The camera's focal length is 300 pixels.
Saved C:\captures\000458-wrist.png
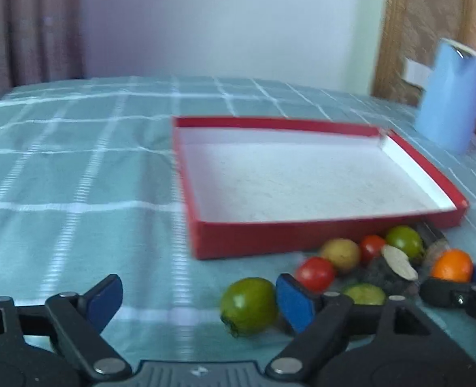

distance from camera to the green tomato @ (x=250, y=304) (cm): 15.7
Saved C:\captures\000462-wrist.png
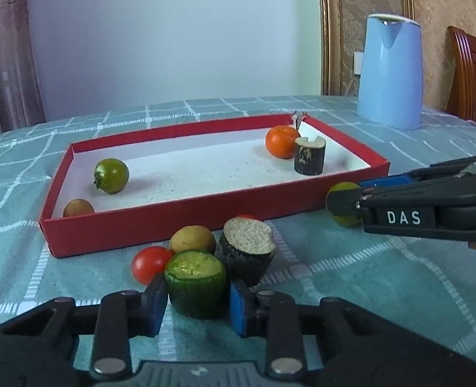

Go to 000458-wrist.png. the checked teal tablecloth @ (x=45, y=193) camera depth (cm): 24.3
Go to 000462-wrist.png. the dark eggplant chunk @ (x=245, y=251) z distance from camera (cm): 16.5
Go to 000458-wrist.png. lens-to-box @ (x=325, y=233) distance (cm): 22.3
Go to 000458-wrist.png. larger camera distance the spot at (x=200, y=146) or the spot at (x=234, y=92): spot at (x=234, y=92)
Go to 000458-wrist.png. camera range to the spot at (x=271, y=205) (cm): 27.5
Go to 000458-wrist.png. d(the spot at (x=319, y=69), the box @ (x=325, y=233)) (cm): 110.3
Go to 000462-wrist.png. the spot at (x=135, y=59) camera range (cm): 111.7
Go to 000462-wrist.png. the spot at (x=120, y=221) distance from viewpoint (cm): 20.0
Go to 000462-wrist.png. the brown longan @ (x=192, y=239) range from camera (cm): 18.9
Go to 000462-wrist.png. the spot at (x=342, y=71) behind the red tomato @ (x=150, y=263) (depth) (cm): 88.1
